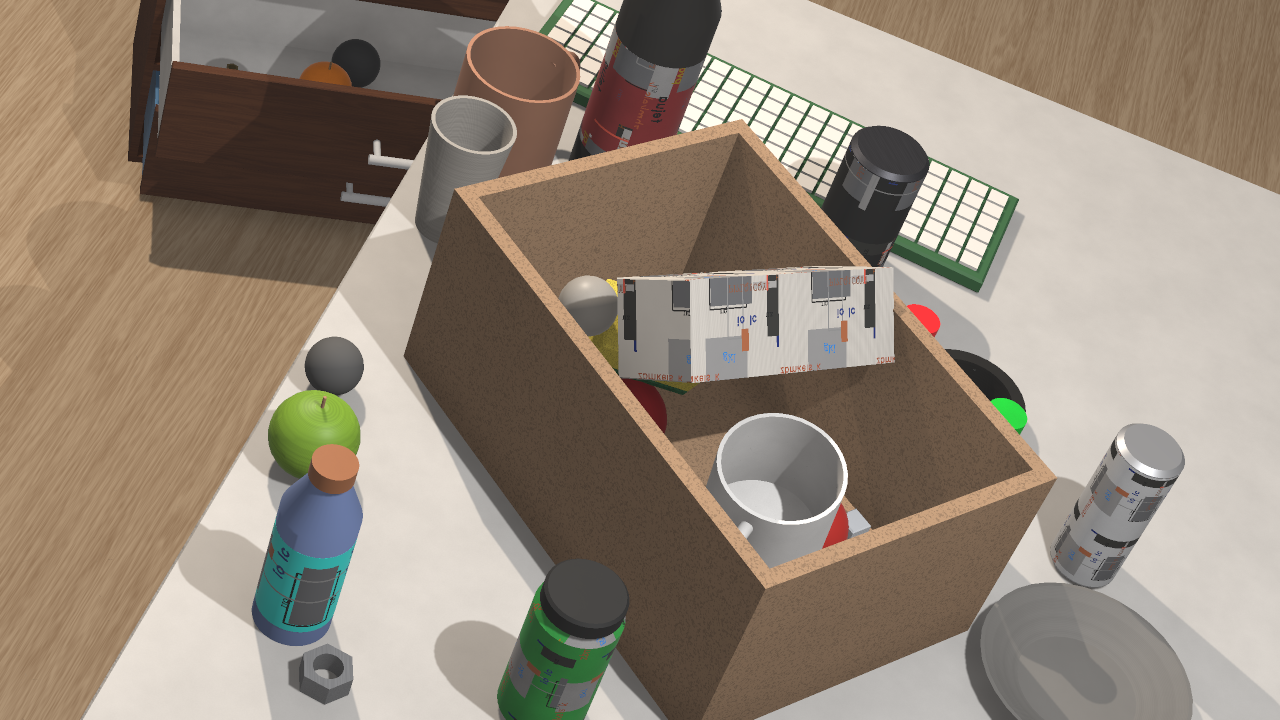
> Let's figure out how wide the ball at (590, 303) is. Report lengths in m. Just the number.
0.03
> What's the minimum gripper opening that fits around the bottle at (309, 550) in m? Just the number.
0.05
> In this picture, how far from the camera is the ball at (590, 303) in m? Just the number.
1.76
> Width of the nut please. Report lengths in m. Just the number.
0.03
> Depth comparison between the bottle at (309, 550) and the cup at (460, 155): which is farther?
cup
